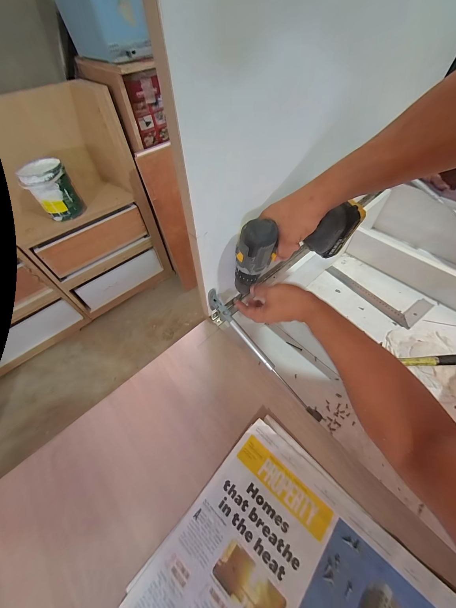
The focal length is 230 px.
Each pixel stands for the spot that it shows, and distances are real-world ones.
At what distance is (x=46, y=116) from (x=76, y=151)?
16.4cm

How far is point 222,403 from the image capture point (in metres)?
0.394

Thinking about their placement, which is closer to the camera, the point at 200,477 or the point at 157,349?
the point at 200,477

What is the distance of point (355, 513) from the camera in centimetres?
30.6

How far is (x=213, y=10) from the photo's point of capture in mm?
244

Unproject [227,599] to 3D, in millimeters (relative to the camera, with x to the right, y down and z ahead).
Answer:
(-1, 346, 265)

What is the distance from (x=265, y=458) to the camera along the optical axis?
1.123ft

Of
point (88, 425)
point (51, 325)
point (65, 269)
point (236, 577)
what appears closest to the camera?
point (236, 577)

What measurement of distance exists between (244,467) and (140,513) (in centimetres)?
15.4

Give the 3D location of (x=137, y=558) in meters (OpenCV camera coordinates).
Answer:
(-0.115, 0.324, 0.288)

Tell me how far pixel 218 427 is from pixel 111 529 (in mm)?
186

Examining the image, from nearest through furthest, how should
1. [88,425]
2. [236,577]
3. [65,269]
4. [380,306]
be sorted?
[236,577], [88,425], [380,306], [65,269]

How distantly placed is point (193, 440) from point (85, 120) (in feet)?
4.631

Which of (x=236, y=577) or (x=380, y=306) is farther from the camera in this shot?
(x=380, y=306)

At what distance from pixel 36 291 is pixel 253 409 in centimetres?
126.0

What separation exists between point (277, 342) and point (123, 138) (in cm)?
108.4

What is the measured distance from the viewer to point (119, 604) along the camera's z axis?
0.267m

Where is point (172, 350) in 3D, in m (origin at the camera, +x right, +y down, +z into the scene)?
(-0.108, 0.091, 0.446)

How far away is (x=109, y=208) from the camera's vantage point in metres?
1.121

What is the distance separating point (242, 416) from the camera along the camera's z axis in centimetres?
38.0

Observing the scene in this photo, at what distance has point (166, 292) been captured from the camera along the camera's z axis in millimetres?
1563

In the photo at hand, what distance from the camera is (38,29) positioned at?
906mm

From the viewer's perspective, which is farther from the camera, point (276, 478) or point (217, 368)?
point (217, 368)
